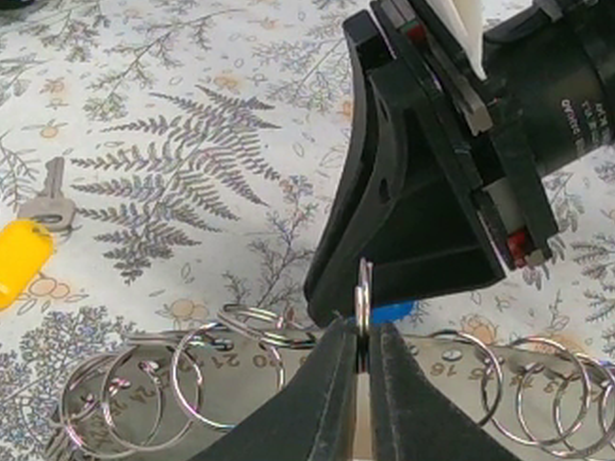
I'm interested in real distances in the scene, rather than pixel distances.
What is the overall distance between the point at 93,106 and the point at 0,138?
5.2cm

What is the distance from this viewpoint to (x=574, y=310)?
1.139ft

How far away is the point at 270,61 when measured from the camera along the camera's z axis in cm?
47.4

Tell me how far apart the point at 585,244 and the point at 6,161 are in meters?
0.301

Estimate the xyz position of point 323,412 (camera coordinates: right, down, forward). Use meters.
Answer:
(0.002, 0.024, 0.096)

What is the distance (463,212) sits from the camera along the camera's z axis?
256 millimetres

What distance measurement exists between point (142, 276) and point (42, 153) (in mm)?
99

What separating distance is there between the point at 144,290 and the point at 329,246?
3.52 inches

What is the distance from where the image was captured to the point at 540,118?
9.25 inches

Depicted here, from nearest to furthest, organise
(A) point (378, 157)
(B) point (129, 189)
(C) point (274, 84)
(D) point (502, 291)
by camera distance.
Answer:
(A) point (378, 157) → (D) point (502, 291) → (B) point (129, 189) → (C) point (274, 84)

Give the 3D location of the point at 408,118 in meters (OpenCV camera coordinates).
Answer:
(0.032, -0.035, 0.227)

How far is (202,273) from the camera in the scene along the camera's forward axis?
13.36 inches

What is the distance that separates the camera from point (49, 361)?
11.73 inches

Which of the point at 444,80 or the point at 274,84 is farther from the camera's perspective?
the point at 274,84

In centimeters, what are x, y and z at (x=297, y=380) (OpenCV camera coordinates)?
(-0.1, 2.2, 11.0)

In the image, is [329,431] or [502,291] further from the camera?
[502,291]

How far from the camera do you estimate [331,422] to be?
0.305 ft

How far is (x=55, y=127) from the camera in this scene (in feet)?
1.317

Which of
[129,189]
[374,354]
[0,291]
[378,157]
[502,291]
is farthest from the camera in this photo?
[129,189]

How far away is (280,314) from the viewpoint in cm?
32.6

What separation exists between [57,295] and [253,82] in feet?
0.633

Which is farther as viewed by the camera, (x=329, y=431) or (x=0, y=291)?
(x=0, y=291)

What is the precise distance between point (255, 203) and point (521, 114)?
0.186 meters
